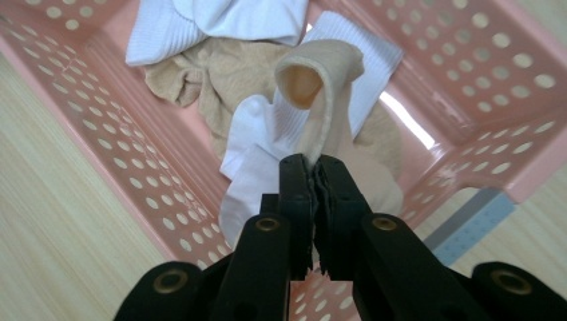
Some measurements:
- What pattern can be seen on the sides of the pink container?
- The sides of the pink container are perforated with rows of small holes.
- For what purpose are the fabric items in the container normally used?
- They are socks, which are normally worn on the feet for warmth and comfort.
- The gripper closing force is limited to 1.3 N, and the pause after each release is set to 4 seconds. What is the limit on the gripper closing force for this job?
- The gripper closing force is limited to 1.3 N.
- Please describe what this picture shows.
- A black gripper holds a beige sock above a pink perforated plastic basket containing white and beige socks, which rests on a pale wood-grain surface.
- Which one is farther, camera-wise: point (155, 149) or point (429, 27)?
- point (155, 149)
